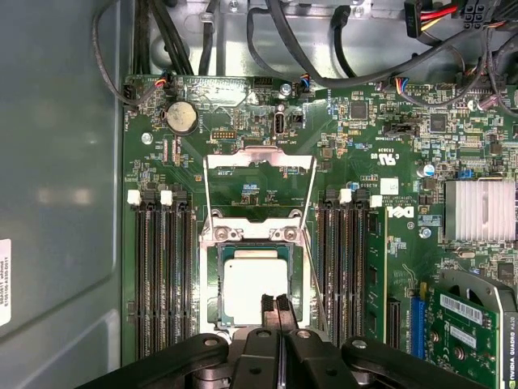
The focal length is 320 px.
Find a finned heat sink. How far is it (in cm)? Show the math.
Position in the image: (479, 211)
Edge pixels: (479, 180), (479, 241)
Size in pixels = 241 - 180 = 61 px
Physical size: about 4.2 cm
Distance = focal length * physical size / size in pixels = 320 * 4.2 / 61 = 22.0 cm
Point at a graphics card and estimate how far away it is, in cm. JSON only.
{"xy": [473, 325], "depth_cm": 17.4}
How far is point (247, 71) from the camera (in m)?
0.237
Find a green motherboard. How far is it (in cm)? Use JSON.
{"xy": [244, 113], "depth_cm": 22.4}
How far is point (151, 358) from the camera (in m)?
0.095
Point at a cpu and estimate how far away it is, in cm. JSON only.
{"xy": [255, 285], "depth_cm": 21.6}
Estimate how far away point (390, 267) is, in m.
0.230
